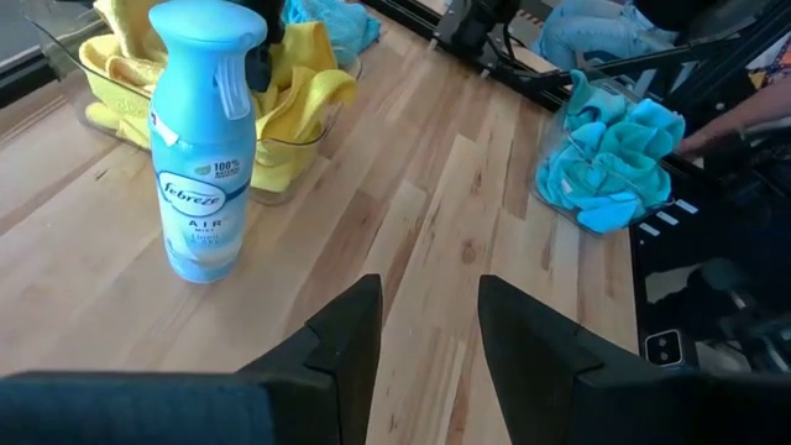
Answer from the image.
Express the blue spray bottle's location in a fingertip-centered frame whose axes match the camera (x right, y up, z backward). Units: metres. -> (-0.109, 0.074, -0.092)
